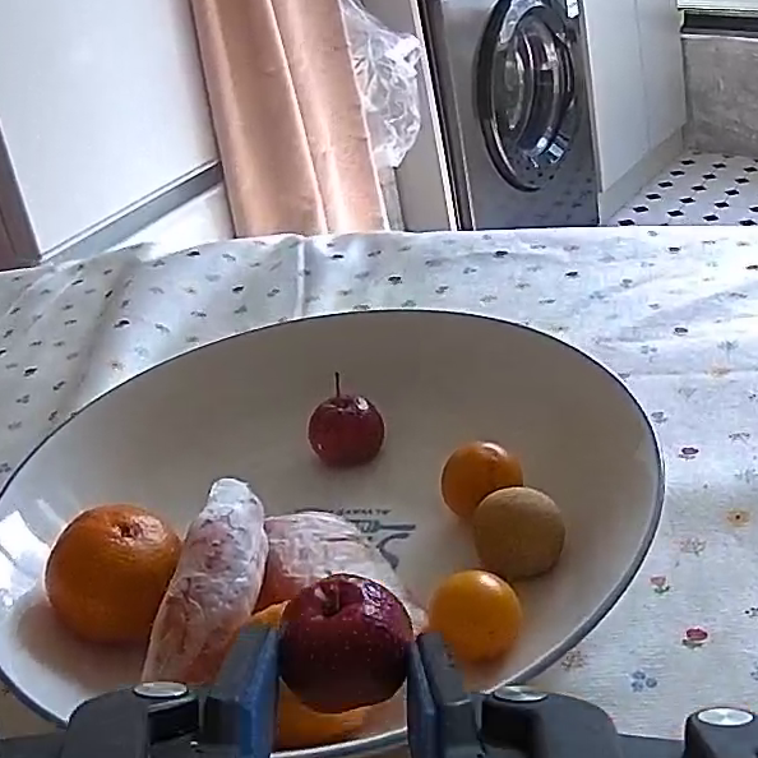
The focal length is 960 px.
Q: If this photo were flipped top to bottom, which half would the small dull-green round fruit located at (516, 526) appear in, right or left?
A) left
B) right
A: B)
Q: If this photo were rotated 90 degrees counterclockwise, would the small dull-green round fruit located at (516, 526) end up nearer the top or bottom?
A) top
B) bottom
A: A)
